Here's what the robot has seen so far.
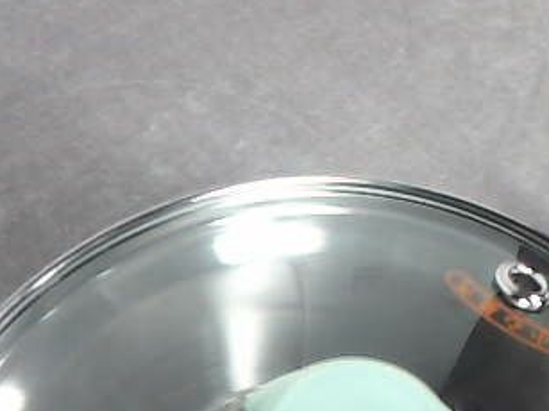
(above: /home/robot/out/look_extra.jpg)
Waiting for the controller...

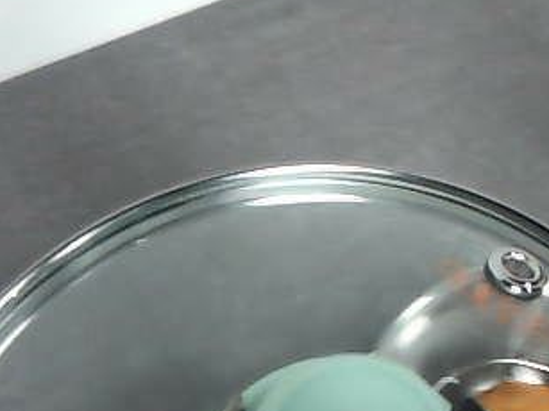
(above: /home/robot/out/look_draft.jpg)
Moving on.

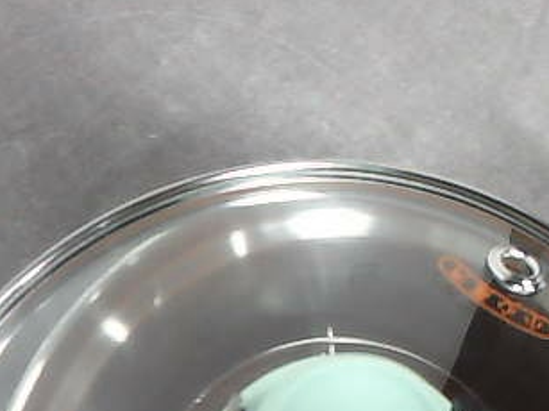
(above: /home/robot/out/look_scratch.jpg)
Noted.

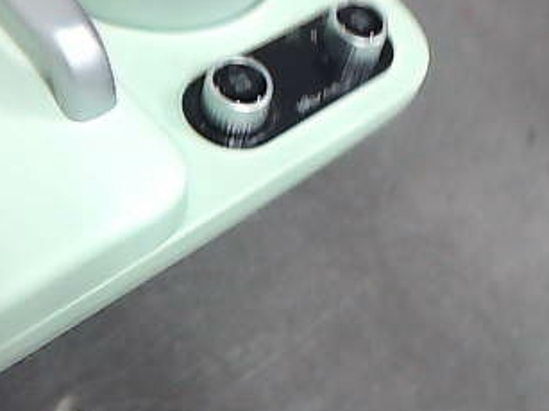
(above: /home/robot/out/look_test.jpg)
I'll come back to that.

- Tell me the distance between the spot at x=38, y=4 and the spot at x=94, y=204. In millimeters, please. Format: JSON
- {"value_mm": 80}
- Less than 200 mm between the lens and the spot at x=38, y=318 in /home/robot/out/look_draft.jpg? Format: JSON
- {"value": true}
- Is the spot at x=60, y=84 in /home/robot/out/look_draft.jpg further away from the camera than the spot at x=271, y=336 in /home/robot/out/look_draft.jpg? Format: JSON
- {"value": true}
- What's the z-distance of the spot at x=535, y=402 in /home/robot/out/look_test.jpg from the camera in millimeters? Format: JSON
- {"value_mm": 422}
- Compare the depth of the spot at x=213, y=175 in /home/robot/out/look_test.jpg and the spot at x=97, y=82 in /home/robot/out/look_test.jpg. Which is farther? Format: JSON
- {"value": "spot at x=213, y=175 in /home/robot/out/look_test.jpg"}
